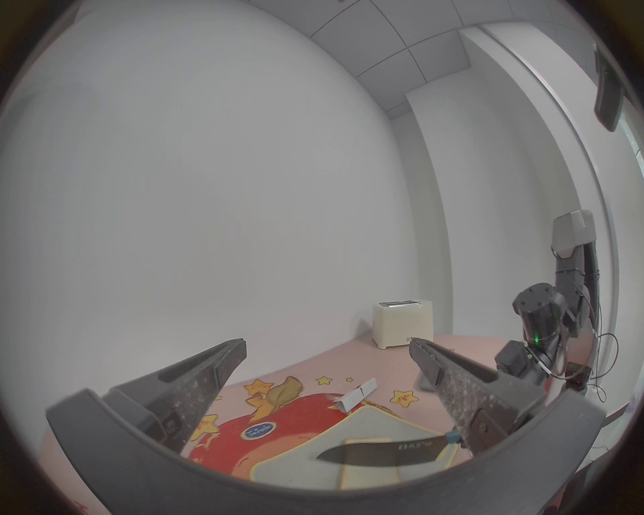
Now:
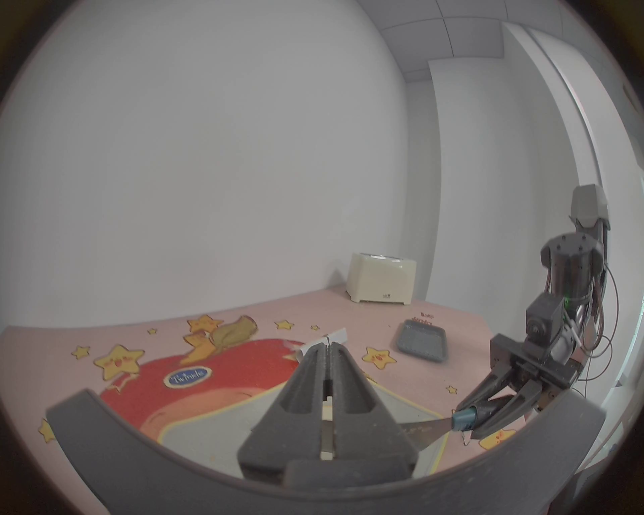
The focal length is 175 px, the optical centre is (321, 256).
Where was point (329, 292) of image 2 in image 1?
[358, 342]
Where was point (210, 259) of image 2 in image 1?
[256, 334]
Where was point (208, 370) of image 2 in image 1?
[273, 424]
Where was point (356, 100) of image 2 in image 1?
[351, 161]
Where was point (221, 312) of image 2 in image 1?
[269, 375]
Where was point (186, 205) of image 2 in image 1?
[233, 296]
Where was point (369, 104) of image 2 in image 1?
[363, 159]
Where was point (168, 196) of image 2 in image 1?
[217, 291]
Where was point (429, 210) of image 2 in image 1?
[438, 240]
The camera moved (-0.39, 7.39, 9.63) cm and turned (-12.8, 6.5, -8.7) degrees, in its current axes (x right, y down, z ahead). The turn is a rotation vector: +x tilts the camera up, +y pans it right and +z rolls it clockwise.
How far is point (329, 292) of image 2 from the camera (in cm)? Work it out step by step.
Match in image 1: (358, 342)
Lens distortion: small
Without the rotation = (358, 342) rotated by (12.8, -6.5, 8.7) degrees = (326, 300)
Disparity in y = 300 - 292 = 8 px, too small to triangulate
Depth ≈ 63.7 cm
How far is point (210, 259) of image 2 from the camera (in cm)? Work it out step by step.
Match in image 1: (256, 334)
Lens distortion: too large to triangulate
Depth ≈ 33.7 cm
